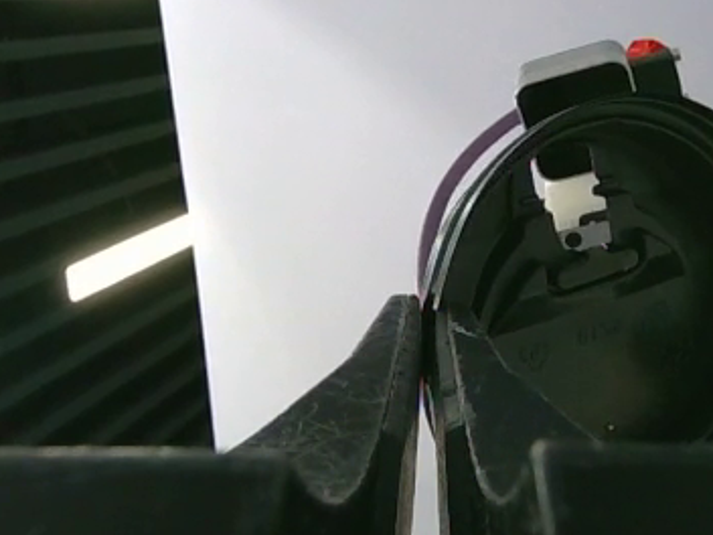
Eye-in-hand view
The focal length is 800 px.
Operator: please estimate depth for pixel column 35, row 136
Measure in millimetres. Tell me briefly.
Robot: Measured from the camera, pixel column 35, row 136 is 2244 mm away.
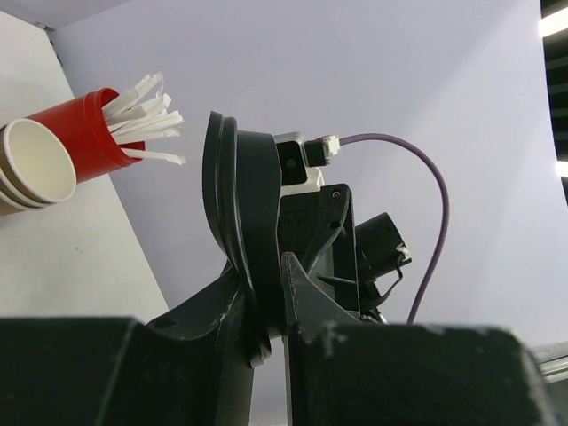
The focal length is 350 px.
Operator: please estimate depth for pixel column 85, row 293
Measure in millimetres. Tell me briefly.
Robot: Measured from the camera, pixel column 85, row 293 is 519 mm away.
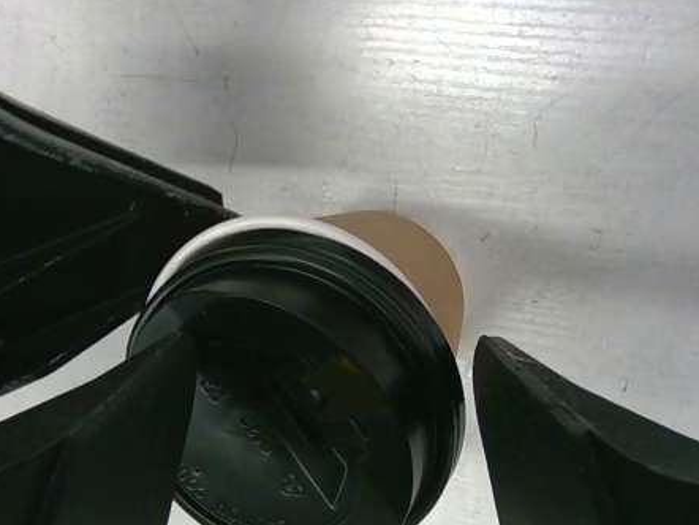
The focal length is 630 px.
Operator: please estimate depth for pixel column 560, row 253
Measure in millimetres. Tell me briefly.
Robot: Measured from the camera, pixel column 560, row 253 is 215 mm away.
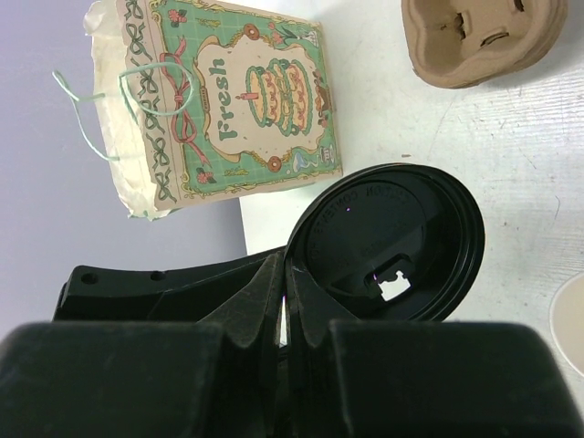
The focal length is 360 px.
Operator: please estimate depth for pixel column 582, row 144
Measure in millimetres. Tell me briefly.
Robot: Measured from the camera, pixel column 582, row 144 is 285 mm away.
